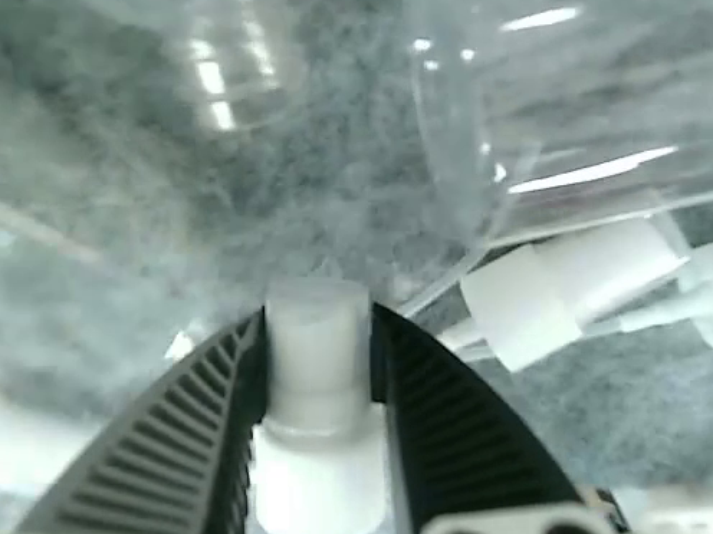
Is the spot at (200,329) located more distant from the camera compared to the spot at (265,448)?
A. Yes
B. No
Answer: A. Yes
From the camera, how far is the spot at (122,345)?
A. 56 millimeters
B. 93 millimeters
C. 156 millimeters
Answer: C. 156 millimeters
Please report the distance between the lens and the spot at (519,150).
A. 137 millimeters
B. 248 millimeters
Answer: A. 137 millimeters
